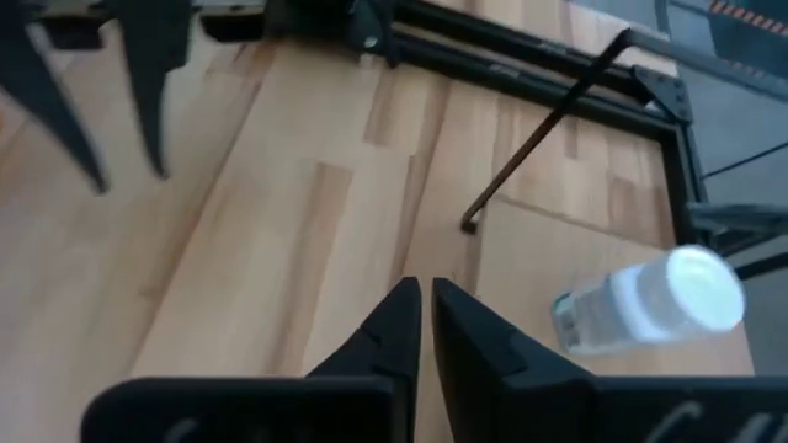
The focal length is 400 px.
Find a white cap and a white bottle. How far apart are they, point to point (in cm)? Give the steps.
White cap: at (691, 289), depth ≈ 17.3 cm
White bottle: at (669, 300), depth ≈ 17.4 cm
Gap across the image ≈ 1.0 cm
Depth gap = 17.4 − 17.3 = 0.1 cm
Total distance = √(gap across the image² + depth gap²) = √(1.0² + 0.1²) = 1.0 cm
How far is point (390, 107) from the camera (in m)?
0.350
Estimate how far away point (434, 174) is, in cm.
32.9
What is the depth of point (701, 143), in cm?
40.0
